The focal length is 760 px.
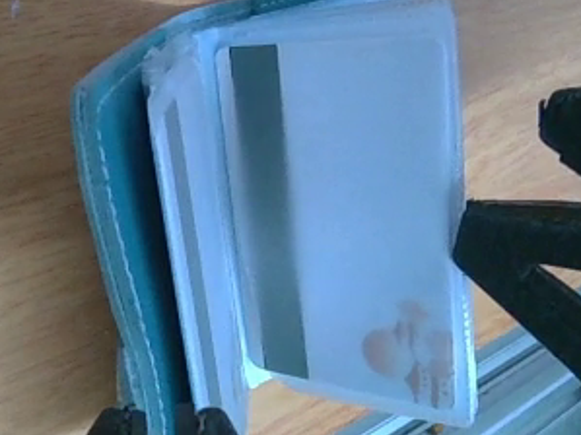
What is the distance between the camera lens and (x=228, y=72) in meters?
0.181

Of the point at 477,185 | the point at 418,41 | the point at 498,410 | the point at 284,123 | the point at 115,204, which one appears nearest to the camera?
the point at 115,204

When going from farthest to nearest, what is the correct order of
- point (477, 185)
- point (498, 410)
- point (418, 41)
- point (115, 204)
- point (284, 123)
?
point (498, 410) > point (477, 185) > point (284, 123) > point (418, 41) > point (115, 204)

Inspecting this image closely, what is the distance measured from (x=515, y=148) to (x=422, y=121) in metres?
0.147

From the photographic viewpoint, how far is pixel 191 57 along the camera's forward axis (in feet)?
0.544

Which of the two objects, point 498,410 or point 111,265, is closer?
point 111,265

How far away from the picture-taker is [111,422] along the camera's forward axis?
0.086 meters

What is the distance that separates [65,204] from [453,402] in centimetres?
9.7

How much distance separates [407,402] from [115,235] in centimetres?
9.5

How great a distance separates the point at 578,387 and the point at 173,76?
29.5 cm

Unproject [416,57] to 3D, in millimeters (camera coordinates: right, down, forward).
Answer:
(25, -32, 157)

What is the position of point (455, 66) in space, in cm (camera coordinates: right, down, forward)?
(3.2, -3.0, 15.8)

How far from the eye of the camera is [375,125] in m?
0.166

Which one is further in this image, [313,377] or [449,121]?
[313,377]

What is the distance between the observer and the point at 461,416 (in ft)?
0.589

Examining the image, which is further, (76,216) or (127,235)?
(76,216)

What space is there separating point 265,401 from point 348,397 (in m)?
0.039

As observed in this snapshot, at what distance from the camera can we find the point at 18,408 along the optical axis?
167 millimetres

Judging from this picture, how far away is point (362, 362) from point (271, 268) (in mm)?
31

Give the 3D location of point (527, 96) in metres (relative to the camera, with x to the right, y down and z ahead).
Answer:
(0.086, -0.045, 0.295)

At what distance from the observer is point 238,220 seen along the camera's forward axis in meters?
0.193

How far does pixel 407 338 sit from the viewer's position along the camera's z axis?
180 millimetres

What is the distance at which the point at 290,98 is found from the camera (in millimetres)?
175
